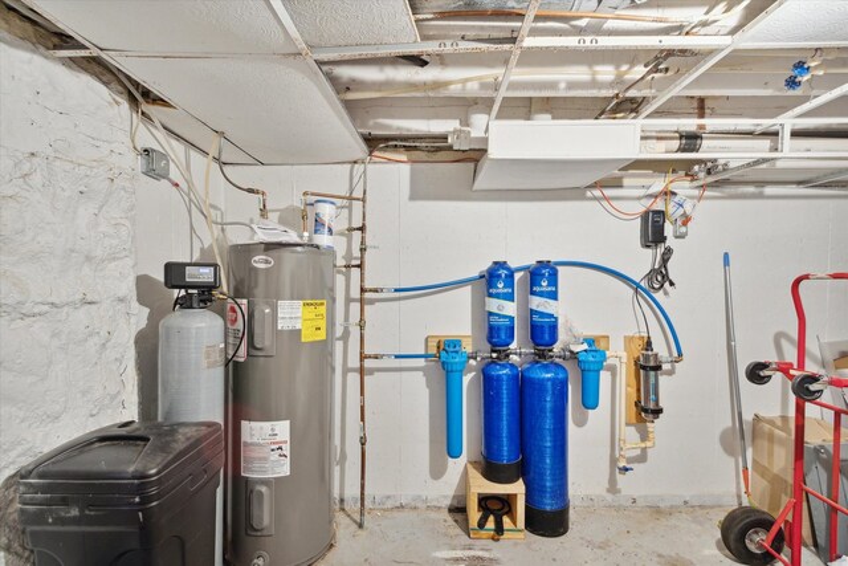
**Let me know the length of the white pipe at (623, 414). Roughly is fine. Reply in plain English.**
The true length of the white pipe at (623, 414), not its pixel size, is 2 feet.

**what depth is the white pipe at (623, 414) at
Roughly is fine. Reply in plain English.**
In this image, the depth of the white pipe at (623, 414) is roughly 6 feet.

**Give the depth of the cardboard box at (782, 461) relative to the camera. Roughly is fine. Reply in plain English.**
Seen from the camera, the cardboard box at (782, 461) lies at a depth of 6 feet.

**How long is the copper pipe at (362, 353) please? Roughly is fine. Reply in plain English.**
The object referred to as the copper pipe at (362, 353) is roughly 5 feet long.

